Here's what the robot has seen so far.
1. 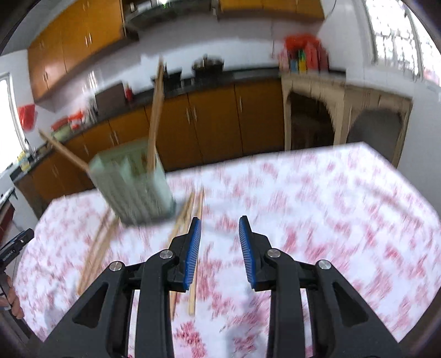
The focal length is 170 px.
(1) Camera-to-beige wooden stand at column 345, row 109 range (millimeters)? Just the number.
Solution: 556
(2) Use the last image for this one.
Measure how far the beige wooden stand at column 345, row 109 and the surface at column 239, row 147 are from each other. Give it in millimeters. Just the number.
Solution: 1032
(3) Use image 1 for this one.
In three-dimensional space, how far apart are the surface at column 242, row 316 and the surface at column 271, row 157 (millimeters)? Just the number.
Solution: 362
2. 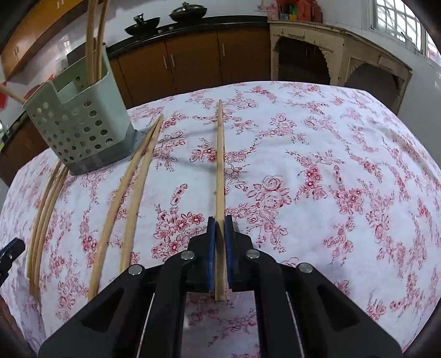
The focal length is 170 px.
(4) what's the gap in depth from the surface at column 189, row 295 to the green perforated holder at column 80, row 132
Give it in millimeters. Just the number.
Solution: 48
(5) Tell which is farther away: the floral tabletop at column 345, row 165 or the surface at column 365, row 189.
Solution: floral tabletop at column 345, row 165
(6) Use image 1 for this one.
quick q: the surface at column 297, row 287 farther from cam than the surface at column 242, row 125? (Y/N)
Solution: N
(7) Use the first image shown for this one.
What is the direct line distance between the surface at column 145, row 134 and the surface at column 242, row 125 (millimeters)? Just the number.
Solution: 833
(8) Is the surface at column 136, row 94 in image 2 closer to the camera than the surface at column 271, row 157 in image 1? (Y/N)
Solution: N
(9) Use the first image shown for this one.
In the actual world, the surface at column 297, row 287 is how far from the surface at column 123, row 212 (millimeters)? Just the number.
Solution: 311
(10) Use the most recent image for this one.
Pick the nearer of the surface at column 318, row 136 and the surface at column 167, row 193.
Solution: surface at column 167, row 193
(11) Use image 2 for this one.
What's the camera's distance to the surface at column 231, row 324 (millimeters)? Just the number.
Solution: 81
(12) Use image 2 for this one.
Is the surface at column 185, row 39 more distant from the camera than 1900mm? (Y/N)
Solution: N
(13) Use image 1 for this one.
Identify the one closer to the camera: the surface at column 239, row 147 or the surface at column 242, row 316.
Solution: surface at column 242, row 316
